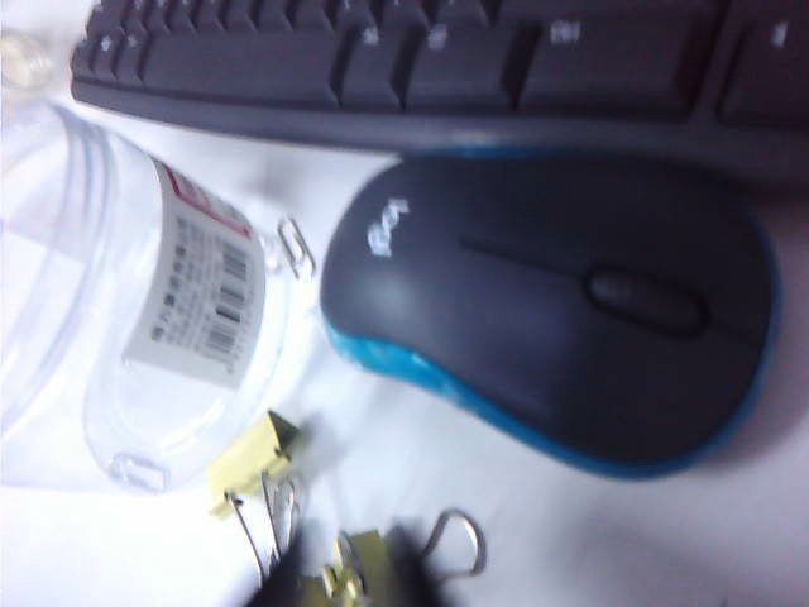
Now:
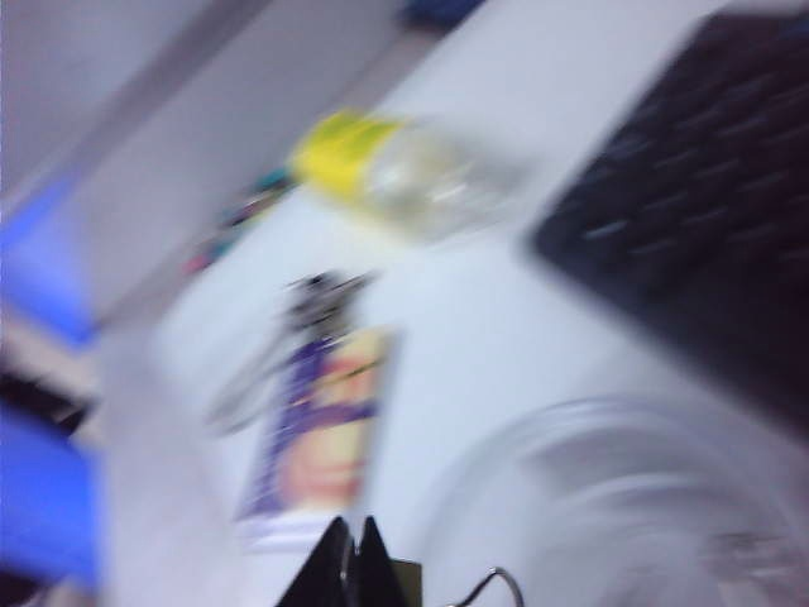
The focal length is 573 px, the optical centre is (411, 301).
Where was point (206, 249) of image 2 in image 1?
out of view
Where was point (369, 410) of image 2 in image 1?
out of view
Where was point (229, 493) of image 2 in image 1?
out of view
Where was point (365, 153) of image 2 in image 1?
out of view
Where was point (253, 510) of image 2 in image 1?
out of view
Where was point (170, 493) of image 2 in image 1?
out of view
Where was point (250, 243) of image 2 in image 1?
out of view
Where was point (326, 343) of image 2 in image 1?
out of view
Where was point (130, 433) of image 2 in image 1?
out of view
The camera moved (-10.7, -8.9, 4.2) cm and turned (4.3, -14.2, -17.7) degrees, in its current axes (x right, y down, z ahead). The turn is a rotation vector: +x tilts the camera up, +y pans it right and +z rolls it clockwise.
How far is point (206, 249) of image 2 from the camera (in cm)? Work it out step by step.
Match in image 1: out of view, so can't triangulate
Depth by eye ≈ 61.7 cm
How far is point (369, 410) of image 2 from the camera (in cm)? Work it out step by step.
Match in image 1: out of view, so can't triangulate
Depth by eye ≈ 28.2 cm
